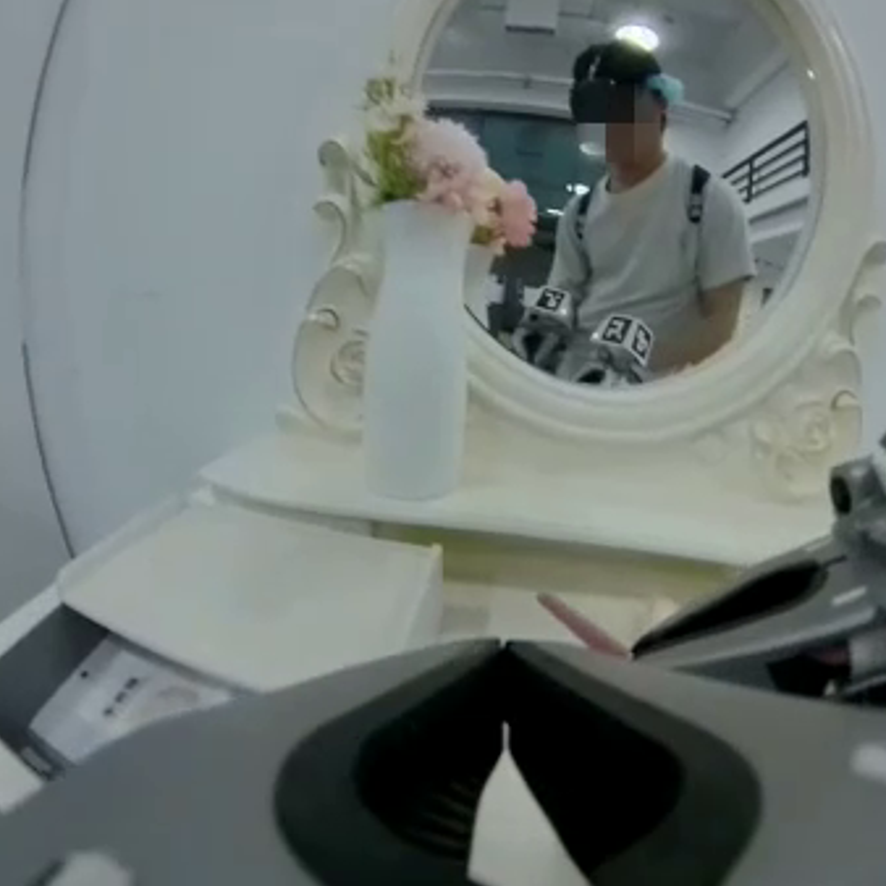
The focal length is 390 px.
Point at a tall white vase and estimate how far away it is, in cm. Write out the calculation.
Pixel: (418, 331)
Endpoints: (368, 350), (463, 352)
Apparent size = sqrt((463 - 368)^2 + (352 - 350)^2) = 95 px
Actual size: about 7.8 cm
Depth = focal length * actual size / apparent size = 390 * 7.8 / 95 = 32.0 cm
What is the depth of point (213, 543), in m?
0.261
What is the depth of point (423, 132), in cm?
24.1
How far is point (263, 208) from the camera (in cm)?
40.0
